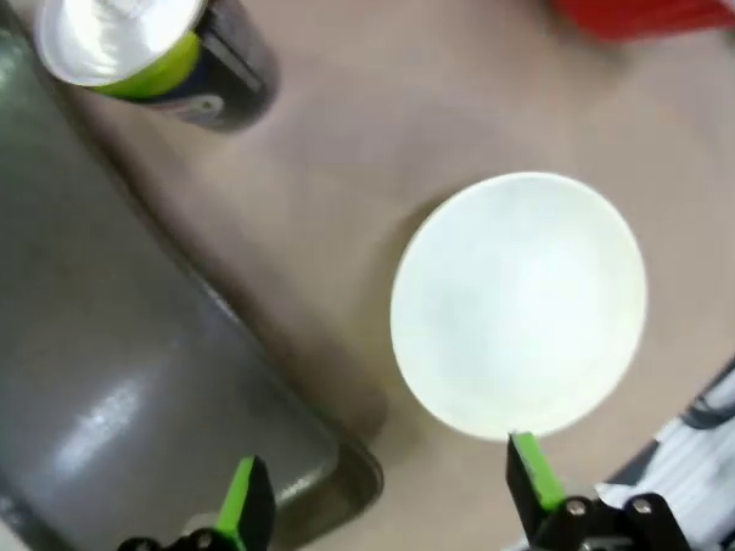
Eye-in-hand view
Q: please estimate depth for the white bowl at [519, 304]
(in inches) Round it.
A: 8 inches
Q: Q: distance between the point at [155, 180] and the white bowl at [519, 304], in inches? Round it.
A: 7 inches
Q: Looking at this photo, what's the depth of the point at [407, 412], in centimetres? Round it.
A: 22 centimetres
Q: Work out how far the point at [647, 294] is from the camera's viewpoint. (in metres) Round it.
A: 0.24 metres
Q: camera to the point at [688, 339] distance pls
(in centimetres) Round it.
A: 25 centimetres
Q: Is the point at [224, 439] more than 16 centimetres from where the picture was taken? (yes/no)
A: yes
